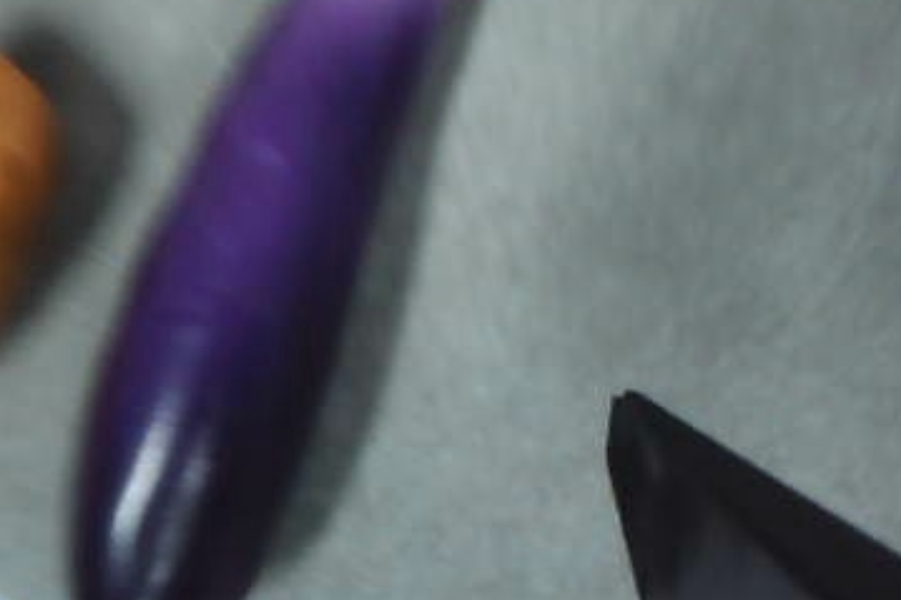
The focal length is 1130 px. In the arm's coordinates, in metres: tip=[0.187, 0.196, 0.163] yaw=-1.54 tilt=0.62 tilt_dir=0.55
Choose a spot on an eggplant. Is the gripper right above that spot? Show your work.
Eggplant: pixel (259, 242)
Where the gripper would land: (495, 387)
Offset right in the picture ≈ -0.040 m
Offset up in the picture ≈ 0.030 m
Picture right, in the arm's axes = (cos(yaw), sin(yaw)) = (cos(-1.54), sin(-1.54)) = (0.031, -1.000)
Picture up, in the arm's axes = (-sin(yaw), cos(yaw)) = (1.000, 0.031)
Move = offset right * picture right + offset up * picture up = -0.040 * (0.031, -1.000) + 0.030 * (1.000, 0.031) = (0.029, 0.041) m
Target = tip + move = (0.187, 0.196) + (0.029, 0.041) = (0.216, 0.237) m
Distance to move = sqrt(0.029^2 + 0.041^2) = 0.050 m
Lined up (within 0.02 m)? 0.050 >= 0.02, so no
